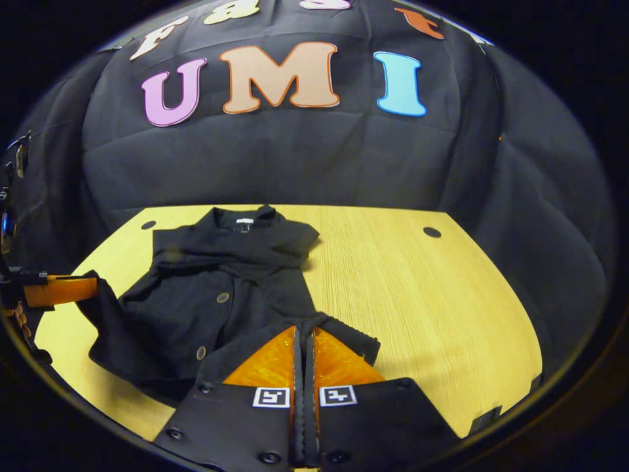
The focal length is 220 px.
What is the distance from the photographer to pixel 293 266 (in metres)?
0.338

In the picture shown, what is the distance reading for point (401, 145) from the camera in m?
0.566

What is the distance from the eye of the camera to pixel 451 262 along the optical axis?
38.7 cm

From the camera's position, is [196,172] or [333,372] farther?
[196,172]

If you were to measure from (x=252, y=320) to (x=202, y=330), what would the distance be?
68 mm

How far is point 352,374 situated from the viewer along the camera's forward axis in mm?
77

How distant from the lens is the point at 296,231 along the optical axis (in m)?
0.405

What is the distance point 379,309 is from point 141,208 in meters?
0.885

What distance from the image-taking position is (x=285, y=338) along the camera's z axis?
4.40 inches

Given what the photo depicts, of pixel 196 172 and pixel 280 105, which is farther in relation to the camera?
pixel 196 172

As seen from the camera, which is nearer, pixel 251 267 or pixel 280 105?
pixel 251 267

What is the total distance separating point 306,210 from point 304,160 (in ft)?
0.558

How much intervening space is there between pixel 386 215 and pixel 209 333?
52.5 cm

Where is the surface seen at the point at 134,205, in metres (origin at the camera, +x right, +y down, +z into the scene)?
(-0.709, -0.164, 0.634)

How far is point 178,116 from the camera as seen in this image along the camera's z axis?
490 mm

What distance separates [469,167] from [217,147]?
0.840 meters

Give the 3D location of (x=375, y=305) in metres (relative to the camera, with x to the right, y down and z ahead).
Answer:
(0.091, 0.111, 0.289)

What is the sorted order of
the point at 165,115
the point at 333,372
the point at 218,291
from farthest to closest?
1. the point at 165,115
2. the point at 218,291
3. the point at 333,372

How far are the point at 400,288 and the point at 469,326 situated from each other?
14.3cm

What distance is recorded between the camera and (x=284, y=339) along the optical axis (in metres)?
0.111

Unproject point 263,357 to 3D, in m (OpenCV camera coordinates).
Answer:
(-0.025, 0.069, 0.091)

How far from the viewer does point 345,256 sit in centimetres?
39.8

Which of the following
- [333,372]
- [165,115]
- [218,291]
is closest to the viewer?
[333,372]
